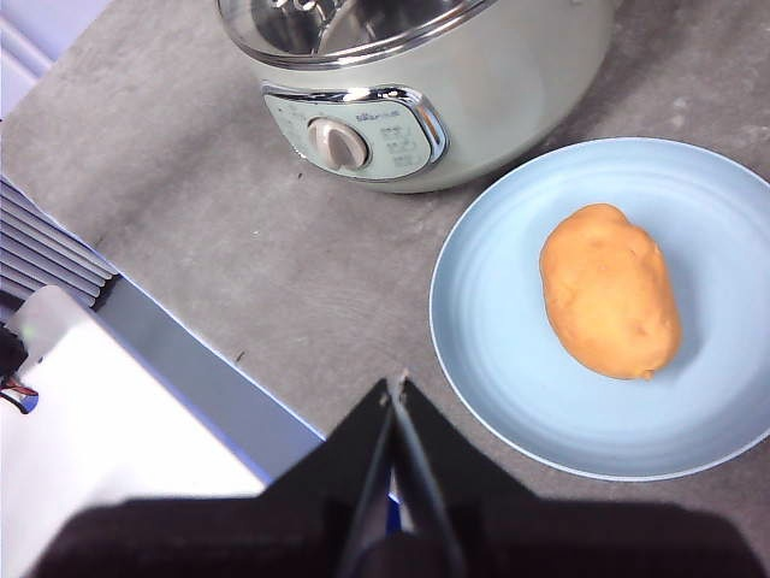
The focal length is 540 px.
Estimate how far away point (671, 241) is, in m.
0.316
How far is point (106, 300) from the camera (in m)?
1.588
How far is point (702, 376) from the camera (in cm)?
28.1
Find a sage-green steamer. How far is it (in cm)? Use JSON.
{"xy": [481, 96], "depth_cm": 30.5}
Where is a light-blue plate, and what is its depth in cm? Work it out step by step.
Pixel: (493, 324)
Edge pixels: (599, 140), (599, 478)
Apparent size = 478 - 140 = 338 px
Real size ≈ 19.9 cm
Distance = focal length · real size / apparent size = 540 · 19.9 / 338 = 31.8 cm
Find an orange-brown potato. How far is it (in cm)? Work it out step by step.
Pixel: (609, 292)
Edge pixels: (586, 205), (627, 378)
Apparent size = √((627 - 586)² + (378 - 205)²) = 178 px
Real size ≈ 9.2 cm
Distance = focal length · real size / apparent size = 540 · 9.2 / 178 = 27.9 cm
